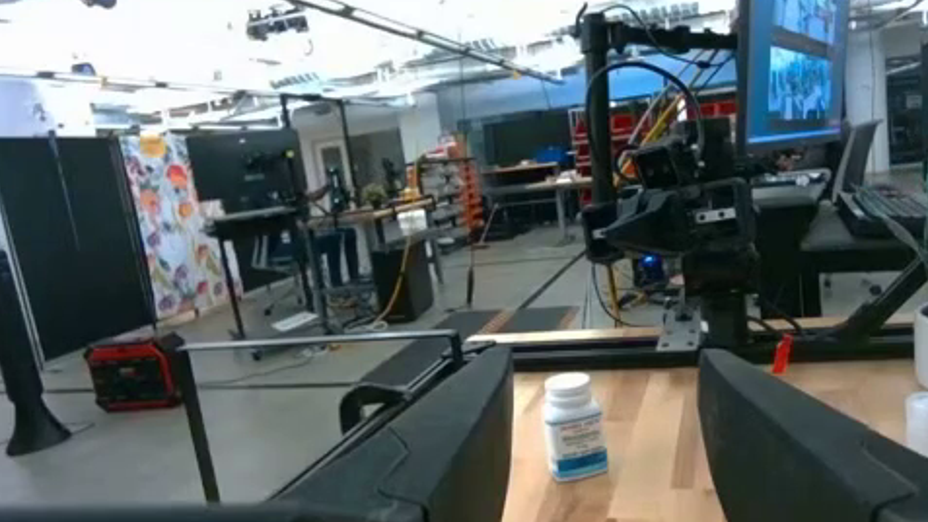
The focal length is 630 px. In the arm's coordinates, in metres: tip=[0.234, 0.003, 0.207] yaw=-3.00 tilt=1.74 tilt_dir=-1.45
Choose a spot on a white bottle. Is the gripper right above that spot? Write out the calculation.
White bottle: at (572, 411)
Where the gripper would land: below the image
Error right in the image ≈ -0.017 m
Error up in the image ≈ 0.369 m
Image right, in the arm's axes = (cos(yaw), sin(yaw)) = (cos(-3.00), sin(-3.00)) = (-0.990, -0.141)
Image up, in the arm's axes = (-sin(yaw), cos(yaw)) = (0.141, -0.990)
Move = error right · image right + error up · image up = -0.017 · (-0.990, -0.141) + 0.369 · (0.141, -0.990) = (0.069, -0.363) m
Target = tip + move = (0.234, 0.003) + (0.069, -0.363) = (0.303, -0.360) m
Distance to move = √(0.069² + (-0.363)²) = 0.369 m
Lined up (within 0.02 m)? 0.369 ≥ 0.02, so no
